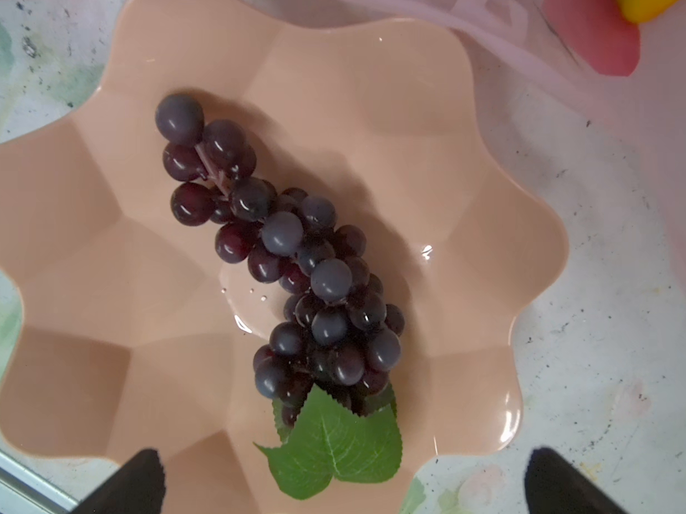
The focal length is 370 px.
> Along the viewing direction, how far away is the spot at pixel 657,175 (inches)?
9.2 inches from the camera.
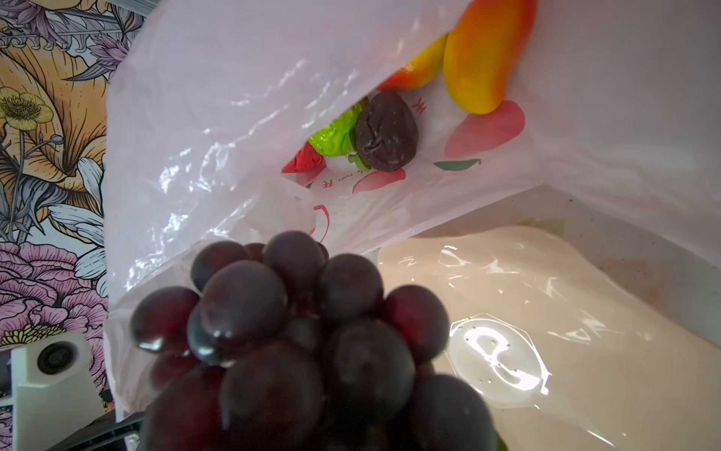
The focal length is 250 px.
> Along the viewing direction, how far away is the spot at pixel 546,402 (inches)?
8.2 inches from the camera.
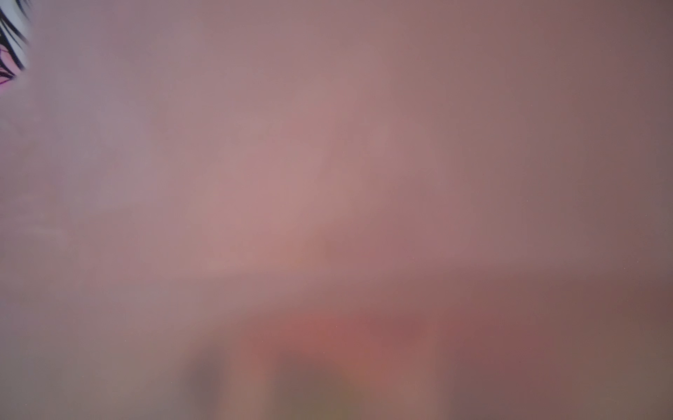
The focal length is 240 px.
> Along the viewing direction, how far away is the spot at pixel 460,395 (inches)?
3.0 inches from the camera.
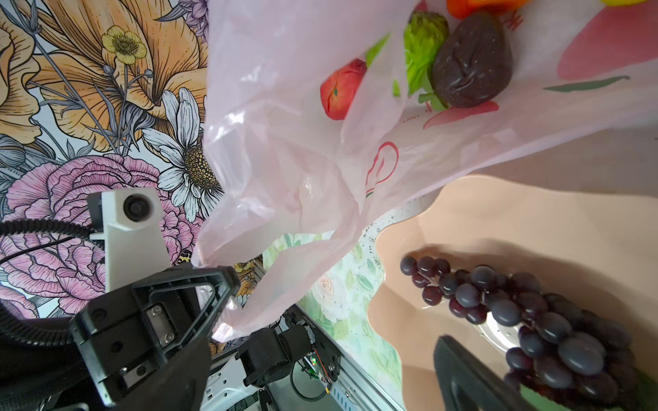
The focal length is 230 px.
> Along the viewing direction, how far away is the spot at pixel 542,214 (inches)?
6.4 inches from the camera.
